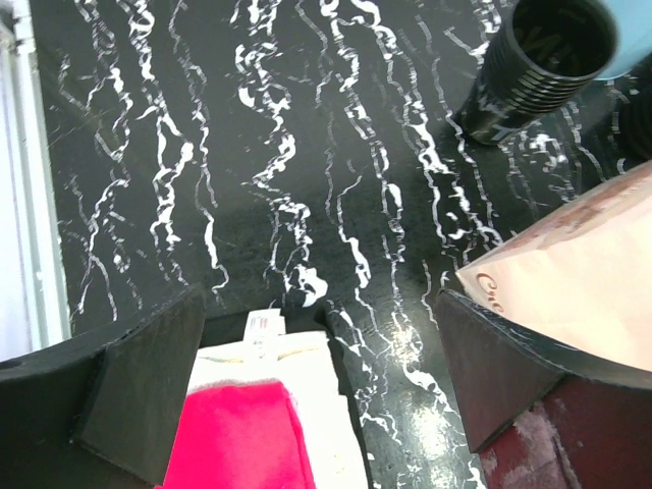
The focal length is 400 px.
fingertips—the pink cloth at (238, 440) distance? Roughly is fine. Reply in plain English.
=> Roughly 0.22 metres.
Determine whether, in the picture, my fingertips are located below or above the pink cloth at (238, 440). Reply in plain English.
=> The fingertips appear above the pink cloth at (238, 440) in the picture.
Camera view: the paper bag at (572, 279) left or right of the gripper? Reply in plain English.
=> Right, no doubt.
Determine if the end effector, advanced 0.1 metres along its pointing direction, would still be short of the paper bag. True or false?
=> False.
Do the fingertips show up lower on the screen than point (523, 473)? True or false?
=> False.
